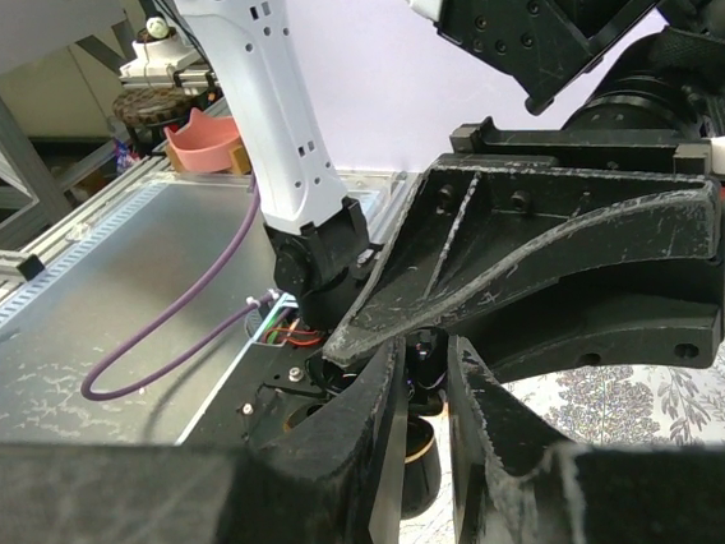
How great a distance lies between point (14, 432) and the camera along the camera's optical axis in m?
0.581

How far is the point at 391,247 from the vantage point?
0.194 m

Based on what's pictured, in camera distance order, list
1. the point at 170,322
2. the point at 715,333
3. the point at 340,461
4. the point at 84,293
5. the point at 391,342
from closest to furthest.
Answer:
1. the point at 340,461
2. the point at 391,342
3. the point at 715,333
4. the point at 170,322
5. the point at 84,293

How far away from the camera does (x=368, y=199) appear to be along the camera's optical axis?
0.788 meters

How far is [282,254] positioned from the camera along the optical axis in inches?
20.04

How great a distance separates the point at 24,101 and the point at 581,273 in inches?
130.96

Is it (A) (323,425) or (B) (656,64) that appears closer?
(A) (323,425)

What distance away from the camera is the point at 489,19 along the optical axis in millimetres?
240

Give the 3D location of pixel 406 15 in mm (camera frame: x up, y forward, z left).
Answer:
(314, 677, -55)

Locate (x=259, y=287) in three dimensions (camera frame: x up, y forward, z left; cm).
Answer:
(-1.9, 68.1, 12.1)

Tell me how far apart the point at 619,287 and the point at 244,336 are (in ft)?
1.614

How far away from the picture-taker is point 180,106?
1.714 meters

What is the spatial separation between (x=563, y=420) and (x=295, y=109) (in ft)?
1.107

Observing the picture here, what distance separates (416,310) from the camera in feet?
0.571

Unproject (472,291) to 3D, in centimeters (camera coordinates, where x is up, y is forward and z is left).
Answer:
(-0.6, 16.5, -3.4)

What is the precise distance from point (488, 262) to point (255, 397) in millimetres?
408

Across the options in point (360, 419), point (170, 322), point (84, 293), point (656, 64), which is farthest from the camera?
point (84, 293)

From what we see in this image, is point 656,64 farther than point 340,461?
Yes

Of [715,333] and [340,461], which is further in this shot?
[715,333]

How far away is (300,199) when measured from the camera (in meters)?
0.473

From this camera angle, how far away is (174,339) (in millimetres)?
640

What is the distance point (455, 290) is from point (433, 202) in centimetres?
4.5

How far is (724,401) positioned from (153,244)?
0.721m
